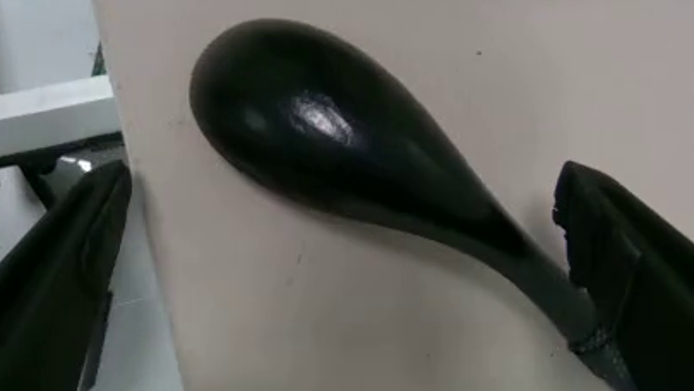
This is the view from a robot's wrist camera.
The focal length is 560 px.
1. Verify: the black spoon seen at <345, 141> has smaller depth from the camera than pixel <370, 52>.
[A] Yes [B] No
[A] Yes
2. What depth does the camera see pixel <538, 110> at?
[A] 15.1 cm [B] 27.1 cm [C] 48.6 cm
[A] 15.1 cm
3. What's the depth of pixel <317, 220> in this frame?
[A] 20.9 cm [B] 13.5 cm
[B] 13.5 cm
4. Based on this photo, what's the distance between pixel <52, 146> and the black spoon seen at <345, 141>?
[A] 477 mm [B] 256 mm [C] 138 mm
[A] 477 mm
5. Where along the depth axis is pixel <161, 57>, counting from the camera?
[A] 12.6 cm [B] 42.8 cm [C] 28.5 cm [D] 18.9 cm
[A] 12.6 cm
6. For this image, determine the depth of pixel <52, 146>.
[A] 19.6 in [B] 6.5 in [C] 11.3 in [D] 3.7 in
[A] 19.6 in
